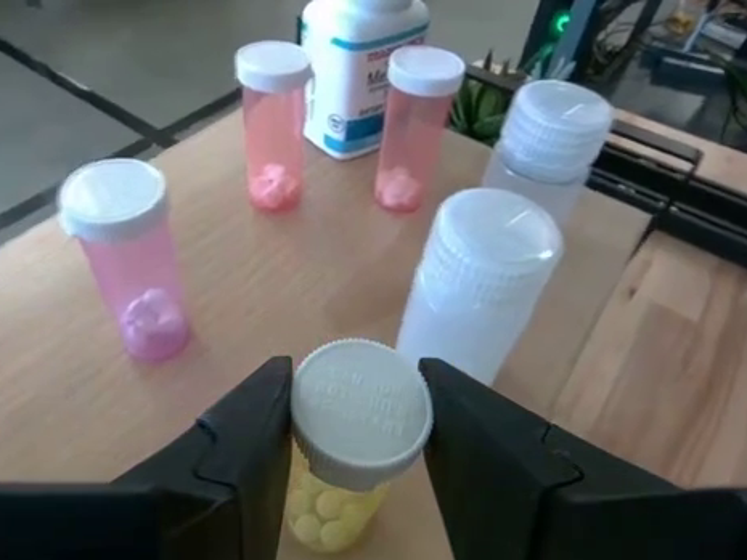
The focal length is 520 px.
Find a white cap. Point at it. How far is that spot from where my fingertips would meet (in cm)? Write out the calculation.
Where the fingertips would meet: pixel (365, 384), depth ≈ 11.0 cm
White cap: pixel (362, 400), depth ≈ 9.7 cm
Ahead = object depth − fingertip depth = 9.7 − 11.0 = -1.3 cm
Right of the fingertips ≈ -0.2 cm
Down from the fingertips ≈ 0.1 cm
Straight-line distance = √(ahead² + right² + down²) = √((-1.3)² + (-0.2)² + 0.1²) = 1.3 cm
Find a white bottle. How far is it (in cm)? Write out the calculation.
Pixel: (558, 122)
Opposite edges: (504, 124), (590, 163)
Span in pixels = √((590 − 504)² + (163 − 124)²) = 94 px
Real span ≈ 3.1 cm
Depth = focal length × real span ÷ span in pixels = 520 × 3.1 ÷ 94 = 17.1 cm
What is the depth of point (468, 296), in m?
0.132
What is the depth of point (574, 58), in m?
1.457
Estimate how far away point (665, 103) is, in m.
2.010
